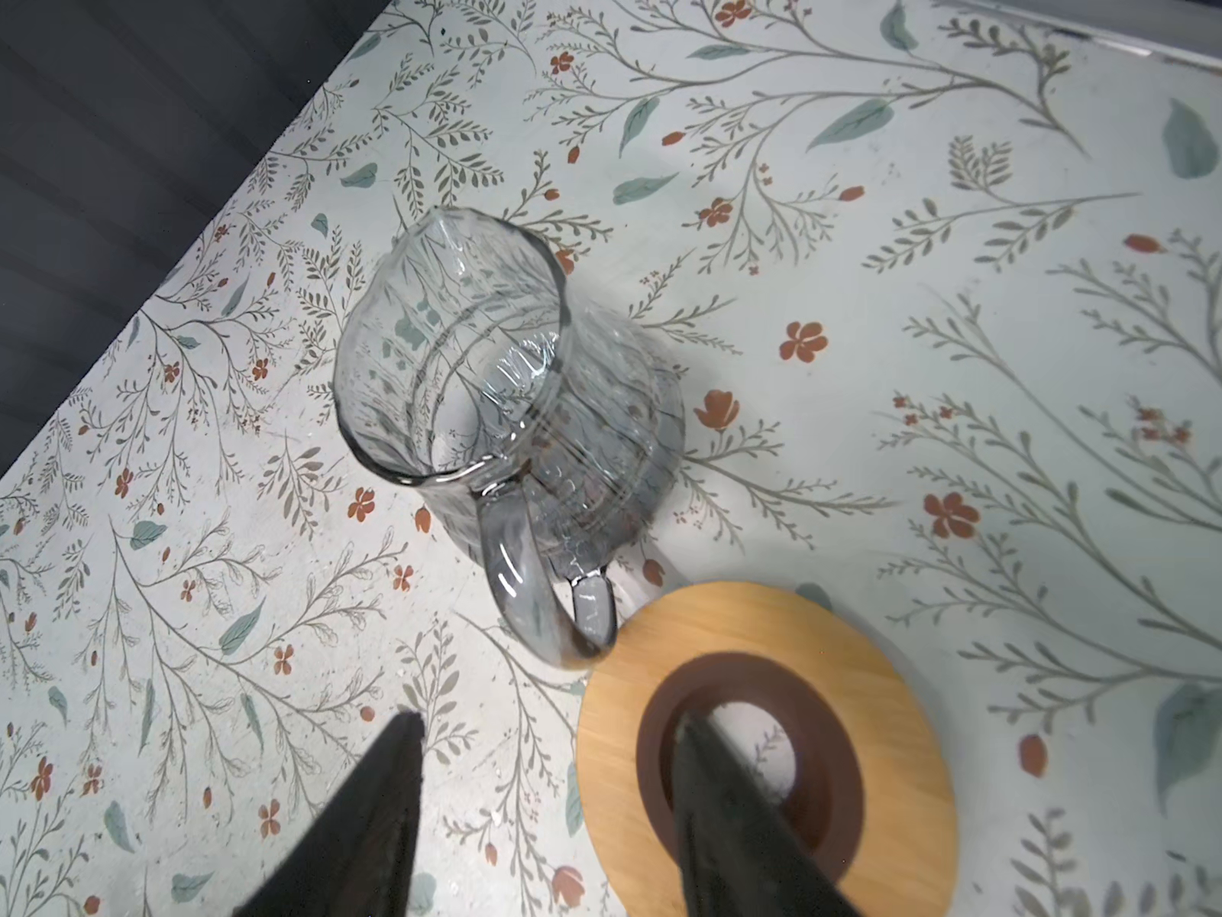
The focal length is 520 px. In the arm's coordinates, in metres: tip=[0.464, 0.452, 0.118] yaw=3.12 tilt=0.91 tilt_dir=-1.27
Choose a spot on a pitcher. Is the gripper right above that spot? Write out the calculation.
Pitcher: pixel (505, 396)
Going straight down, the gripper lands at: (638, 706)
Error right in the picture ≈ -0.060 m
Error up in the picture ≈ 0.124 m
Picture right, in the arm's axes = (cos(yaw), sin(yaw)) = (cos(3.12), sin(3.12)) = (-1.000, 0.022)
Picture up, in the arm's axes = (-sin(yaw), cos(yaw)) = (-0.022, -1.000)
Move = error right · picture right + error up · picture up = -0.060 · (-1.000, 0.022) + 0.124 · (-0.022, -1.000) = (0.057, -0.125) m
New position = tip + move = (0.464, 0.452) + (0.057, -0.125) = (0.521, 0.327) m
Distance to move = √(0.057² + (-0.125)²) = 0.137 m
Lined up (within 0.02 m)? 0.137 ≥ 0.02, so no
